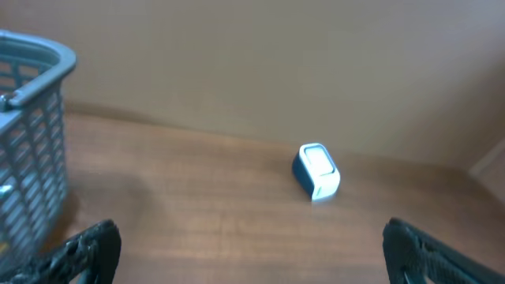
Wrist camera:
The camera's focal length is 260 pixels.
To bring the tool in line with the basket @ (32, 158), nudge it left.
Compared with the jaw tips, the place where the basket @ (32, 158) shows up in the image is higher.
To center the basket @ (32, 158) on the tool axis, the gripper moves 26.5 cm to the left and 7.9 cm down.
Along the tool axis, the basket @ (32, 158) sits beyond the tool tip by 19.2 cm.
